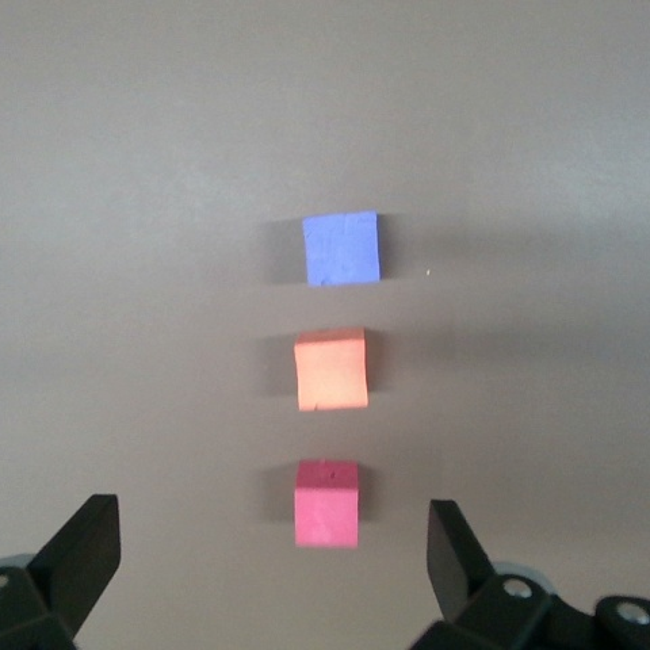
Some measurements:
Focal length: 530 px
(1) how wide is the purple-blue cube at (x=340, y=247), more than 8 centimetres?
Solution: No
(2) What distance separates the red-pink cube at (x=327, y=501) from the orange block at (x=332, y=369)? Answer in centimetres. Just the number.
Solution: 13.0
(3) Need depth of the red-pink cube at (x=327, y=501) from the camera. Answer in centimetres. Just the number.
Solution: 49.3
